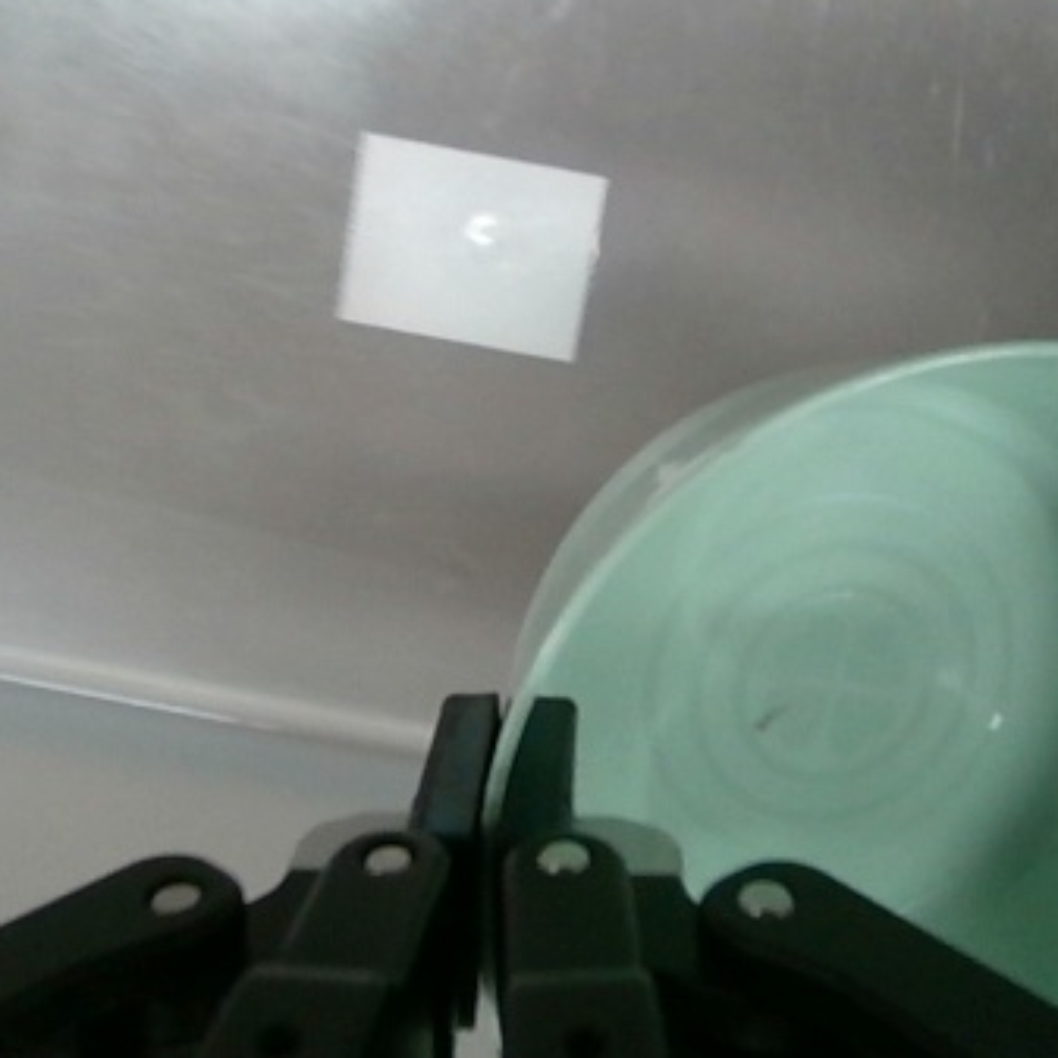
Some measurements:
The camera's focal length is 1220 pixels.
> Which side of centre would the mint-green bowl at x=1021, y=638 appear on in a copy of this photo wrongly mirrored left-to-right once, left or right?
Left
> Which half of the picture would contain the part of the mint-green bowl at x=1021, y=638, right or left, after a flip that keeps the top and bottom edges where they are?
Left
